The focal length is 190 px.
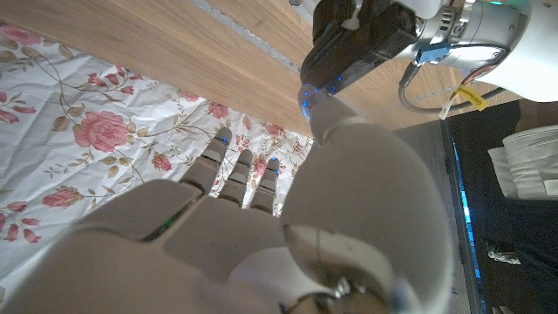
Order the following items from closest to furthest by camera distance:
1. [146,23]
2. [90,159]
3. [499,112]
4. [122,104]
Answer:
[146,23] → [90,159] → [122,104] → [499,112]

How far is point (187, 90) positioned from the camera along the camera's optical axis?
0.52 meters

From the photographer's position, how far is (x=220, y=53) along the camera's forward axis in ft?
1.29

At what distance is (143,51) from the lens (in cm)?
38.5

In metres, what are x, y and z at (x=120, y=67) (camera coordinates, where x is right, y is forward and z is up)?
(-0.357, 0.430, 0.196)

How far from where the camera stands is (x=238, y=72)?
1.476 ft

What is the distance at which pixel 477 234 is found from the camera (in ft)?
5.13

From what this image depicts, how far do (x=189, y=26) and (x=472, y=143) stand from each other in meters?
2.19

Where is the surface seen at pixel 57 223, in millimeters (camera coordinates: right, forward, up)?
(-391, 338, -96)

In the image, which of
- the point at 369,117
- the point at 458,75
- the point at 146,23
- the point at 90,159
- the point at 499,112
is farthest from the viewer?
the point at 499,112

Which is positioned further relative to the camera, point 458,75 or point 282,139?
point 282,139

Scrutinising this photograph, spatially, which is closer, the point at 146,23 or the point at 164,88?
the point at 146,23

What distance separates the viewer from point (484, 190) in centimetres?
152.4

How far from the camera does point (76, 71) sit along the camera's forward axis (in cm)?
38.2

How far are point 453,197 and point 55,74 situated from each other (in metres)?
2.40

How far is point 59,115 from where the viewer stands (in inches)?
14.10

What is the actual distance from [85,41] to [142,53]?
0.09 metres

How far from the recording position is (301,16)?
31.7cm

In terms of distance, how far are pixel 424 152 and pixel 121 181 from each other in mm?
2247

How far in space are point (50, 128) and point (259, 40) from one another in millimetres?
403

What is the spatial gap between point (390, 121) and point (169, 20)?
28.40 inches

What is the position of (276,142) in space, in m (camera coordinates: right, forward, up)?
(-0.021, 0.712, 0.072)

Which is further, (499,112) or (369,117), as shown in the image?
(499,112)
